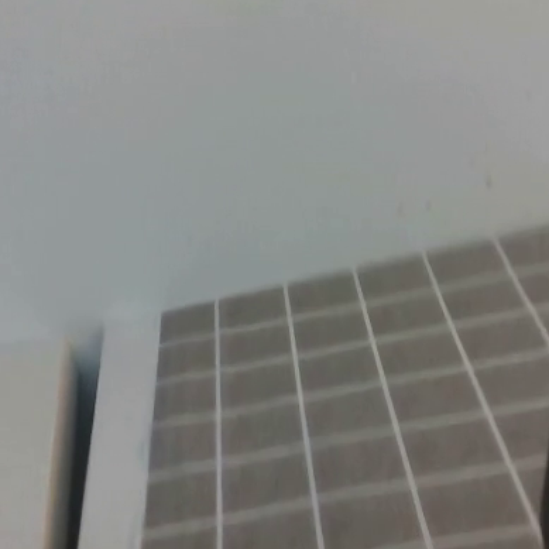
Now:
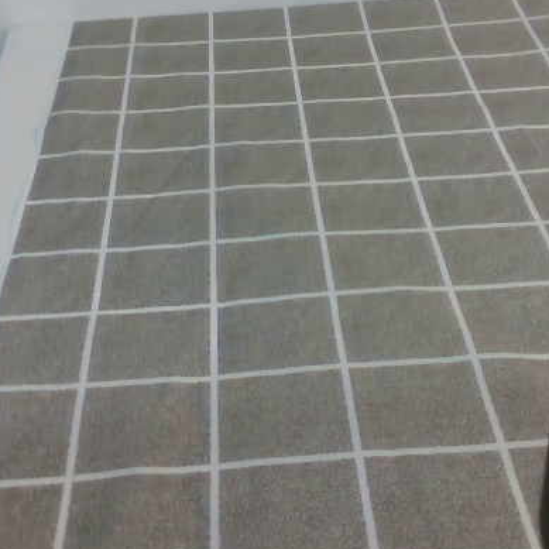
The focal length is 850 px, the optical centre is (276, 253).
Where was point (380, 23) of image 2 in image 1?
[447, 276]
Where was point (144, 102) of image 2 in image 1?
[236, 400]
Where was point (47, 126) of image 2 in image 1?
[150, 441]
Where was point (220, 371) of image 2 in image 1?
out of view
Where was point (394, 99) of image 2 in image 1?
[474, 371]
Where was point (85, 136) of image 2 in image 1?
[186, 449]
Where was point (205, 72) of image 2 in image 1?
[288, 357]
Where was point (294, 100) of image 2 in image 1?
[377, 383]
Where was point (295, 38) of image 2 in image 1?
[368, 305]
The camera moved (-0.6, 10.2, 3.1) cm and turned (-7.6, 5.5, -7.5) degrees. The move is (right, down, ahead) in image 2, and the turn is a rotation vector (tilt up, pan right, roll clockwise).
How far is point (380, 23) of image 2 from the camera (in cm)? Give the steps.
Same point in image 1: (447, 276)
Lens distortion: small
With the camera's turn undone = (447, 276) rotated by (7.6, -5.5, 7.5) degrees = (367, 180)
Shift in y = 180 - 23 = 157 px
Pixels from centre = 180 - 253 = -73 px
Depth = (focal length · move down - pixels from centre · move ahead) / shift = (850 · 10.2 - (-73) · 3.1) / 157 = (8670 - (-226.3)) / 157 = 8896.3 / 157 = 56.7 cm
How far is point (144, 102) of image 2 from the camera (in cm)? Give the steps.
Same point in image 1: (236, 400)
Lens distortion: small
With the camera's turn undone = (236, 400) rotated by (7.6, -5.5, 7.5) degrees = (143, 275)
Shift in y = 275 - 102 = 173 px
Pixels from centre = 275 - 253 = 22 px
Depth = (focal length · move down - pixels from centre · move ahead) / shift = (850 · 10.2 - 22 · 3.1) / 173 = (8670 - 68.2) / 173 = 8601.8 / 173 = 49.7 cm
